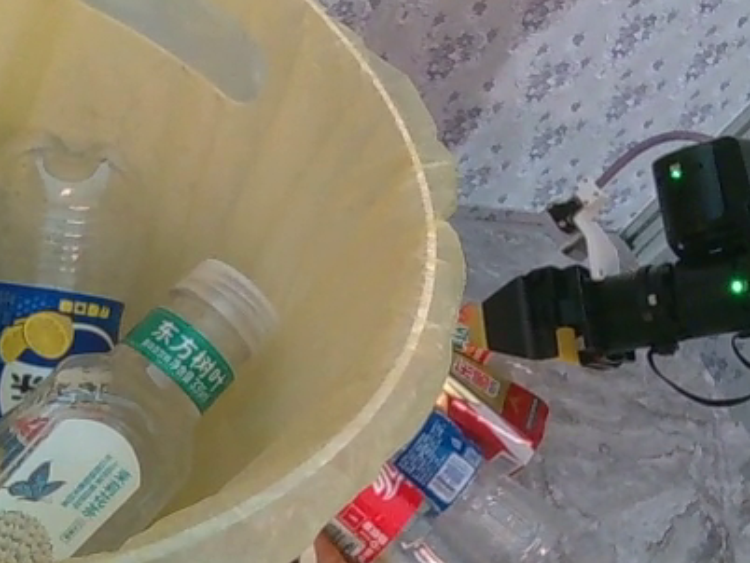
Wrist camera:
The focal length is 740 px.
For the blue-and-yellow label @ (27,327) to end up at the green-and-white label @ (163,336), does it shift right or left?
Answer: Right
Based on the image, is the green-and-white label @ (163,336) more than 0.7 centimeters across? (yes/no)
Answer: Yes
